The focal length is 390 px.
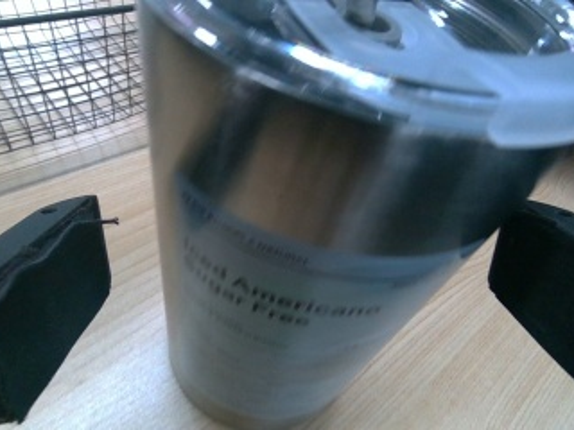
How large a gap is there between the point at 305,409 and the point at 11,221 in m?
0.19

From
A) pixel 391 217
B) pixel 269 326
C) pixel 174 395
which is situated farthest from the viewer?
pixel 174 395

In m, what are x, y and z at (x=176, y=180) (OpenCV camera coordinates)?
(-0.021, -0.007, 0.073)

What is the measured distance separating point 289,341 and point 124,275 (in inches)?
5.65

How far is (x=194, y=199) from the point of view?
72 mm

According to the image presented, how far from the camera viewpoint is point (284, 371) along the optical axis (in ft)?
0.35

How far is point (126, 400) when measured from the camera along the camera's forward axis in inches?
6.59

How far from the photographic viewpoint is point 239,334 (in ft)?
0.32

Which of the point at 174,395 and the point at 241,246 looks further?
the point at 174,395

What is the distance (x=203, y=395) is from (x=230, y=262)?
0.307ft

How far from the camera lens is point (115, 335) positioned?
18.4 cm

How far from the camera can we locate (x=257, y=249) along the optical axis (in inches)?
2.80

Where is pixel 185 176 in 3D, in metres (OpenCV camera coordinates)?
(-0.018, -0.007, 0.070)

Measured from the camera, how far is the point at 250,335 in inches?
3.72

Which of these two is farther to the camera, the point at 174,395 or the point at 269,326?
the point at 174,395

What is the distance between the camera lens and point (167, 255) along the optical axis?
0.327 feet

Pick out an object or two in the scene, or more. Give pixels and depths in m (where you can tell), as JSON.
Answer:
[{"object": "tumbler", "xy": [325, 242], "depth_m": 0.065}, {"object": "basket", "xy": [11, 81]}]
